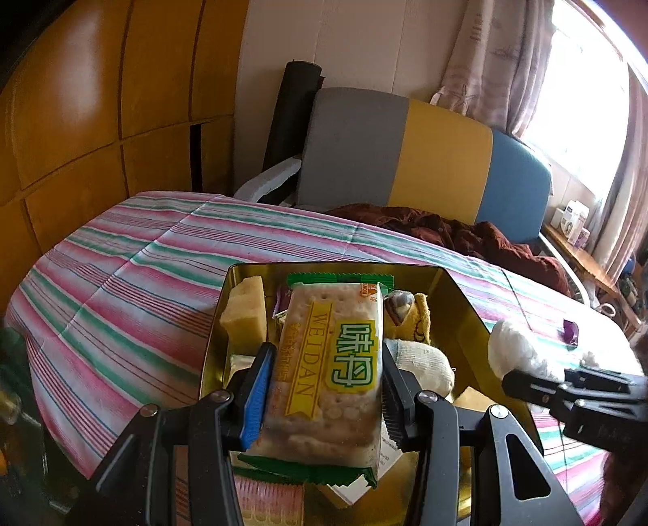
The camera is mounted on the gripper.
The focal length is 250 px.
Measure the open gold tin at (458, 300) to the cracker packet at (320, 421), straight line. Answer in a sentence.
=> Taking depth into account, the open gold tin at (458, 300) and the cracker packet at (320, 421) are 261 mm apart.
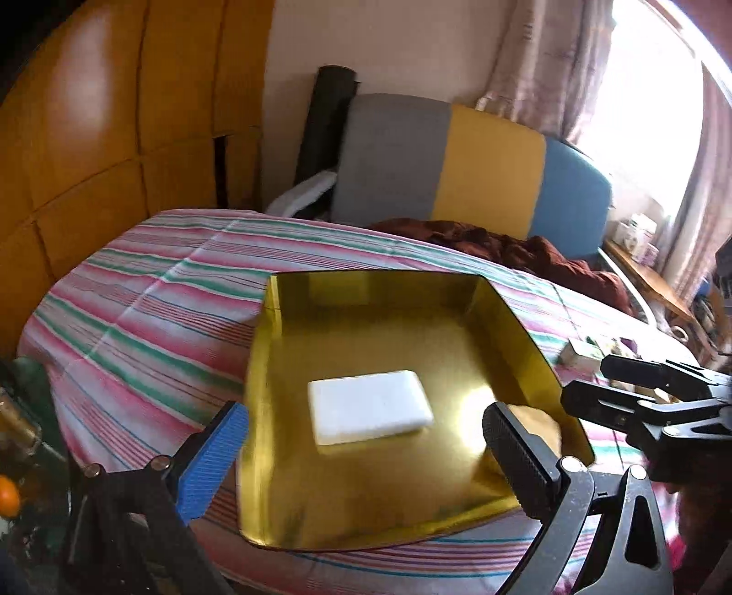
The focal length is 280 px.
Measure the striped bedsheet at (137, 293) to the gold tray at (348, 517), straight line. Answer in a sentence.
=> Taking depth into account, the striped bedsheet at (137, 293) and the gold tray at (348, 517) are 417 mm apart.
